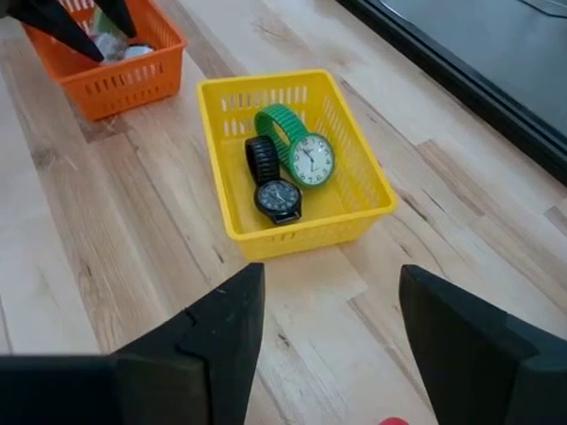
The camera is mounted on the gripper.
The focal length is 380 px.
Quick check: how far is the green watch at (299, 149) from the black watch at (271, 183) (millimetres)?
35 mm
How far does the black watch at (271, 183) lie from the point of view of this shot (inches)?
12.1 in
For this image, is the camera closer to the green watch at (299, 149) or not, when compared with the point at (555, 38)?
yep
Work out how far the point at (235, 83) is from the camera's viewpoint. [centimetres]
31.4 cm
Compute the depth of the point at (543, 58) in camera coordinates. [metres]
2.094 m
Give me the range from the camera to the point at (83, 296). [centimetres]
26.2 cm
